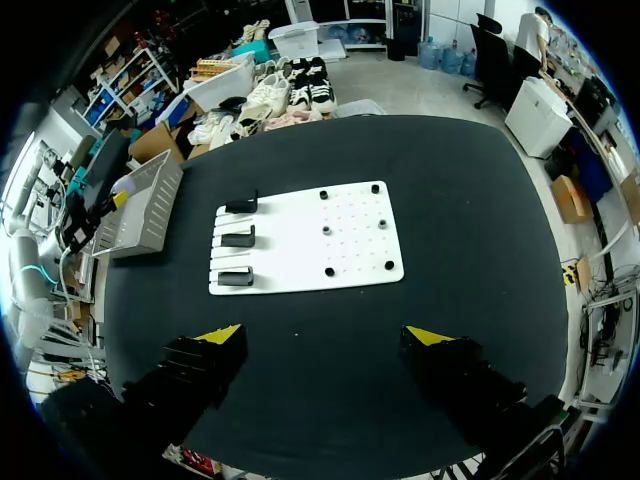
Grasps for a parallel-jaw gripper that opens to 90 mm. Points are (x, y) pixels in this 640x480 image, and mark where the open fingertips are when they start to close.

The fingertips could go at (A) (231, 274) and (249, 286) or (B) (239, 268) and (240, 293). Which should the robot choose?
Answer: B

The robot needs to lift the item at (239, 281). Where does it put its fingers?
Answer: [[241, 266], [242, 294]]

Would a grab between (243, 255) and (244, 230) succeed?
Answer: Yes

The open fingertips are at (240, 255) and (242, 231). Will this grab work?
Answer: Yes

